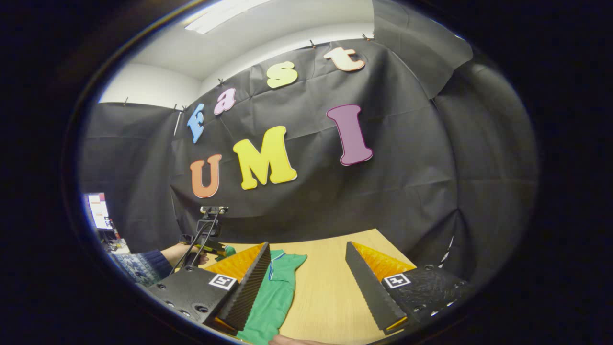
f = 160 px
Q1. Distance of the spot at (334, 235) from the lens? Reply in plain English.
A1. About 723 millimetres from the camera.

Q2. Checking: how far is the spot at (334, 235) from the spot at (403, 168)? Reply in plain English.
A2. They're about 498 millimetres apart.

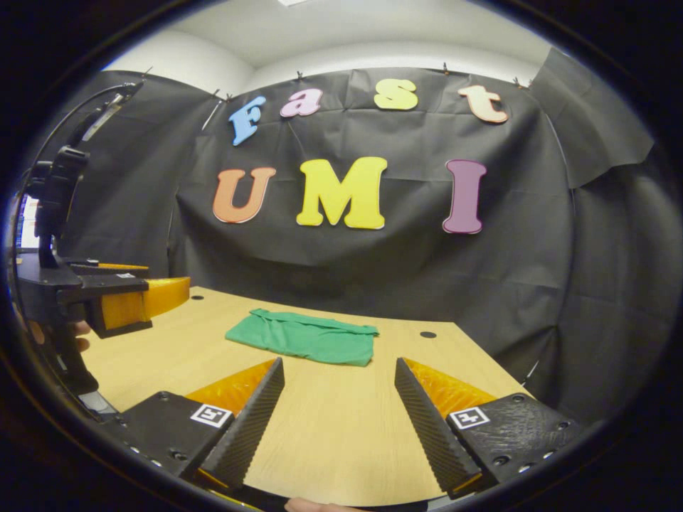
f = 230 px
Q3. Distance of the spot at (533, 226) from the lens? Reply in plain English.
A3. About 612 millimetres from the camera.

Q4. Checking: how far is the spot at (400, 152) from the spot at (421, 159)? Reply in plain English.
A4. They're about 89 millimetres apart.

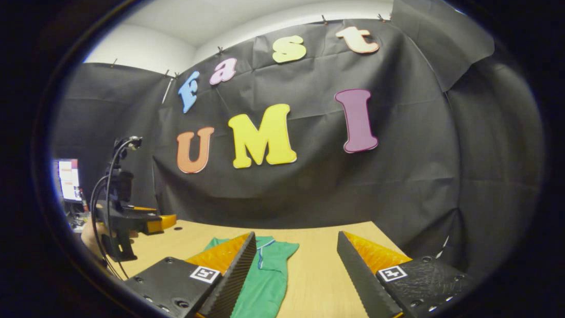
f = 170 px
Q5. Distance of the spot at (384, 83) from the lens? Reply in plain English.
A5. About 576 millimetres from the camera.

Q6. Checking: how far is the spot at (229, 225) from the spot at (169, 101)? Reply in plain English.
A6. They're about 1244 millimetres apart.

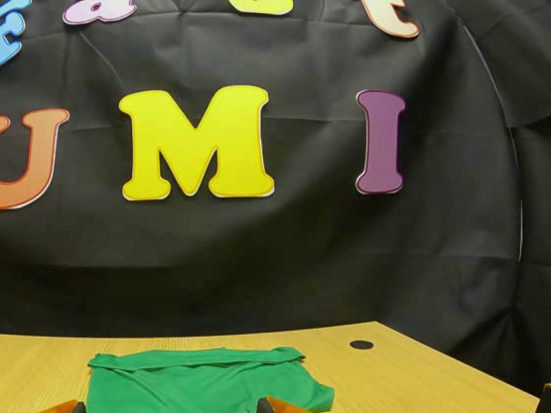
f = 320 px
Q7. Distance of the spot at (304, 171) from the lens? Reply in plain English.
A7. About 800 millimetres from the camera.

Q8. Checking: how far is the spot at (243, 348) from the spot at (79, 104)? Reply in plain English.
A8. They're about 776 millimetres apart.

